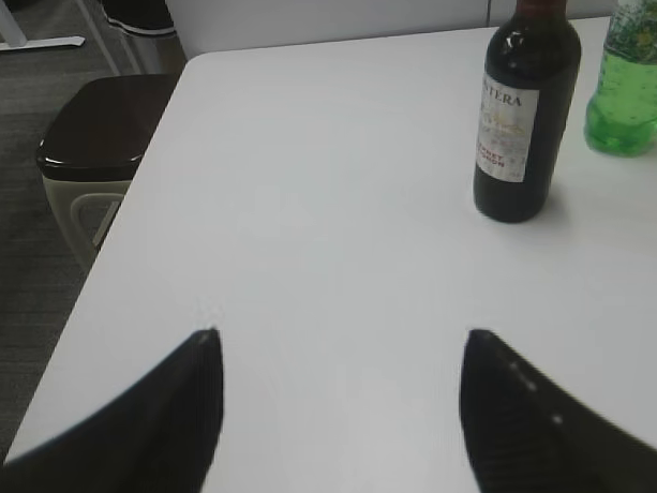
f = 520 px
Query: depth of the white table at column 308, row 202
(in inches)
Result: 19.9 in
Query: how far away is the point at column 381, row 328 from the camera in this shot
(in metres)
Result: 0.406 m
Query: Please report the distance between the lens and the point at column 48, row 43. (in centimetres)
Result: 222.3 cm
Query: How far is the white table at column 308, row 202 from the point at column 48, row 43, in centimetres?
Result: 222.8 cm
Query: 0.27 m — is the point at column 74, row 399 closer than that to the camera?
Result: no
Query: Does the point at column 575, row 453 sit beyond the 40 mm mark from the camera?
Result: yes
